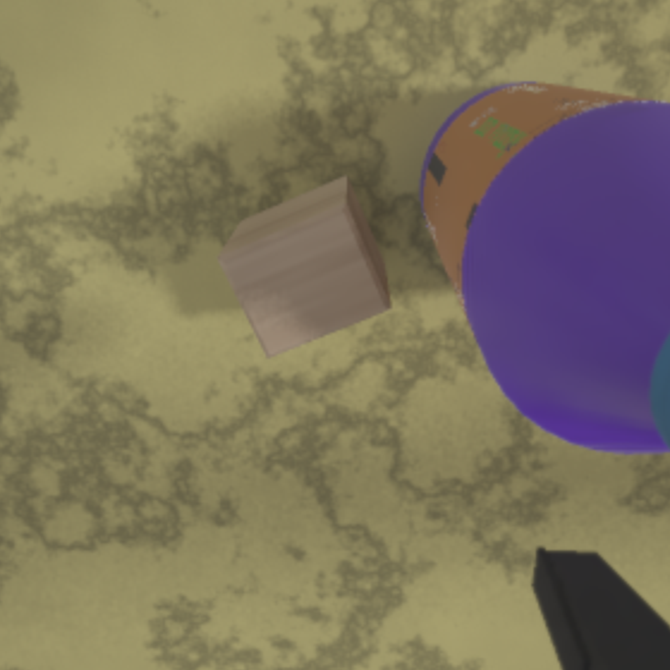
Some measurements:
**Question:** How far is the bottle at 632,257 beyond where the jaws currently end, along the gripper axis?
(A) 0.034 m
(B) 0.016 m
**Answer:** B

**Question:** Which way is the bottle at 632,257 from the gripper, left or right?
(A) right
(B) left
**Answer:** A

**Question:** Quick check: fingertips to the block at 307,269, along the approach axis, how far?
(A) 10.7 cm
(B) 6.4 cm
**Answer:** A

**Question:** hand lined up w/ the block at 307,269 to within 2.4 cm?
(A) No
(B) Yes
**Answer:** B

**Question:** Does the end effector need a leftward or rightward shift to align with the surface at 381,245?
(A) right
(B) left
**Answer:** A

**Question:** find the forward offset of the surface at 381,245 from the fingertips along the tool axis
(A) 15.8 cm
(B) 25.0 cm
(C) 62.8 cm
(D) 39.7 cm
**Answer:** A

